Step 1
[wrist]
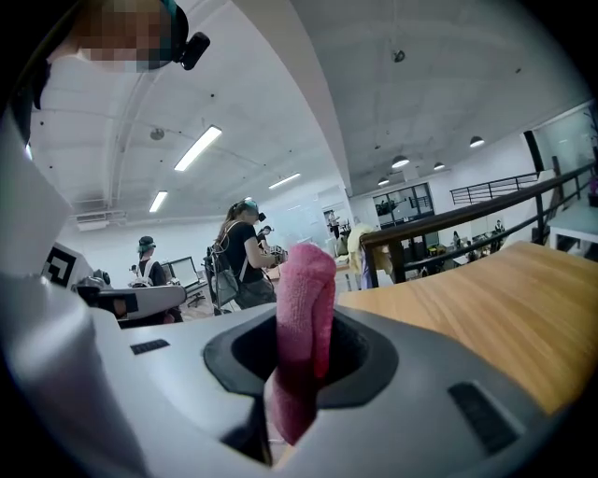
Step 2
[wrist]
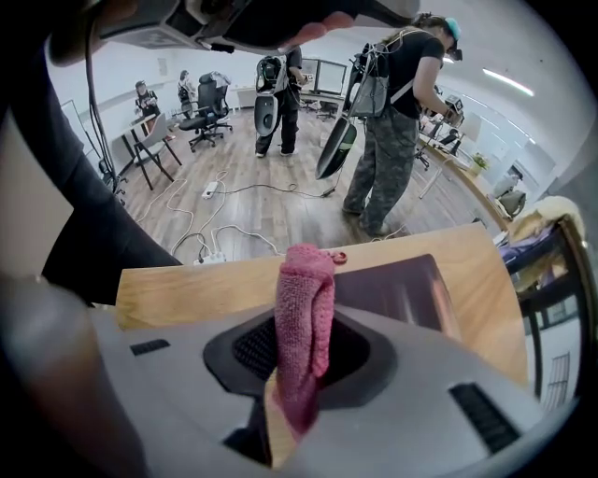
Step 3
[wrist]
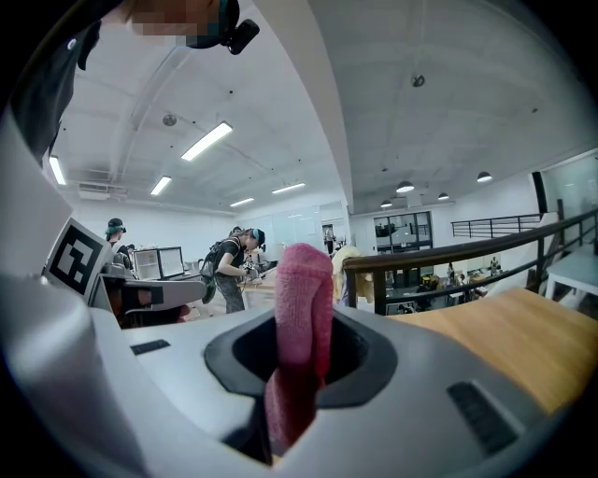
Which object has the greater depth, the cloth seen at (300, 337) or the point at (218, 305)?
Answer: Looks like the point at (218, 305).
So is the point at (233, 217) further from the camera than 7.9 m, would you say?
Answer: no
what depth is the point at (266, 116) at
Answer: It's about 2.27 m away.
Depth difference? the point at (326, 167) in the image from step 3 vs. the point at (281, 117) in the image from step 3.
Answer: Close to 2.14 m.
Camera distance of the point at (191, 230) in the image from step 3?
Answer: About 4.45 m.
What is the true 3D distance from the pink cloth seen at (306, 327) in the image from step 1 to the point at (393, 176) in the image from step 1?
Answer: Somewhere around 6.44 m.
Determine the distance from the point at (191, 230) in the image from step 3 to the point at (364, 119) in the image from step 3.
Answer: The distance is about 6.24 m.
